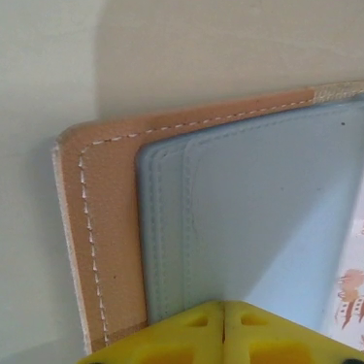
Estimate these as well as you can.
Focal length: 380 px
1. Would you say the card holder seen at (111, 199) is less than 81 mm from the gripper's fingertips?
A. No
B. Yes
B.
